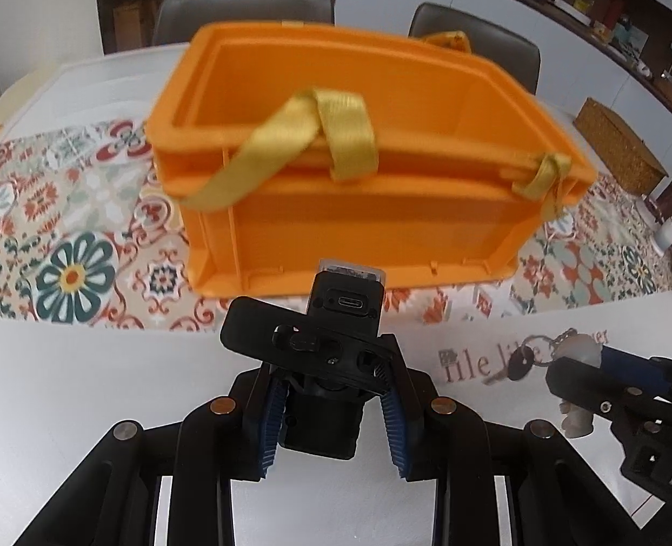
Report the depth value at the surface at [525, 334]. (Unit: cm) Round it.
27 centimetres from the camera.
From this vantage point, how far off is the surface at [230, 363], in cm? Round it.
Looks like 22 centimetres.
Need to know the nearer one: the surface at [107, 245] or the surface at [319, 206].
The nearer one is the surface at [319, 206].
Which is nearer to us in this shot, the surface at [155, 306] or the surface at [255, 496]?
It's the surface at [255, 496].
